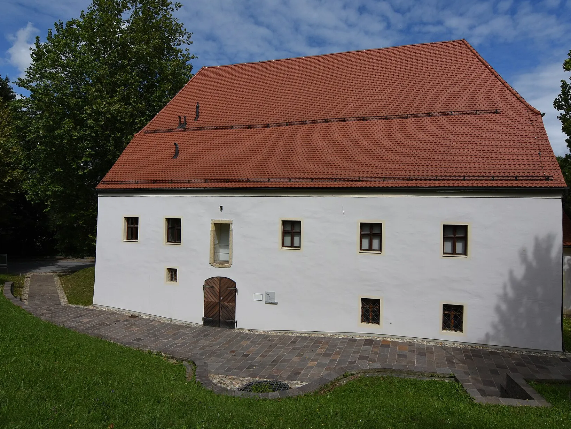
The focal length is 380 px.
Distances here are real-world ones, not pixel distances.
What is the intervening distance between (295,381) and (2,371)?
5.79 m

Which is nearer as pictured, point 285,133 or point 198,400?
point 198,400

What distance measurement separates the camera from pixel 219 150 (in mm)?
15513

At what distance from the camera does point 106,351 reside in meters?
9.59

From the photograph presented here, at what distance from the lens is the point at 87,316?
49.9 ft

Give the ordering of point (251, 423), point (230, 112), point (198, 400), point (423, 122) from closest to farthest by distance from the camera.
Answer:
point (251, 423)
point (198, 400)
point (423, 122)
point (230, 112)

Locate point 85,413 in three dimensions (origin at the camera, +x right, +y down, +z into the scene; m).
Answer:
(-2.58, 2.56, 5.17)

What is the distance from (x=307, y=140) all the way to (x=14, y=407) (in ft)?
38.2

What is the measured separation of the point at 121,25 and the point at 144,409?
817 inches

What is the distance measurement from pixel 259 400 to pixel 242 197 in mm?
7852

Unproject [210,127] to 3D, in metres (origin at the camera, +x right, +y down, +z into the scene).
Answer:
(-3.17, -3.73, 16.49)

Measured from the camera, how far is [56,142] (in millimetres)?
19081

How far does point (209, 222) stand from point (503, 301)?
1018 centimetres

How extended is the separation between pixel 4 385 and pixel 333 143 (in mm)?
11299

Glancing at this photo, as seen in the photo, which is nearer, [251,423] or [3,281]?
[251,423]

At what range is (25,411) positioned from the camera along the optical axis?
4.87 m

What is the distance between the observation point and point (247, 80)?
1792 cm

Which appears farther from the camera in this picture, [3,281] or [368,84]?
[3,281]

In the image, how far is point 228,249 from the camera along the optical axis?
48.6ft

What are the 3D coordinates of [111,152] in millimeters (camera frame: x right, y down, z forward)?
(-8732, -3137, 19802)

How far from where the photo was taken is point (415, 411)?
653cm

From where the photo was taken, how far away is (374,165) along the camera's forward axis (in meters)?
12.9

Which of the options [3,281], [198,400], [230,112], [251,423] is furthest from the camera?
[3,281]
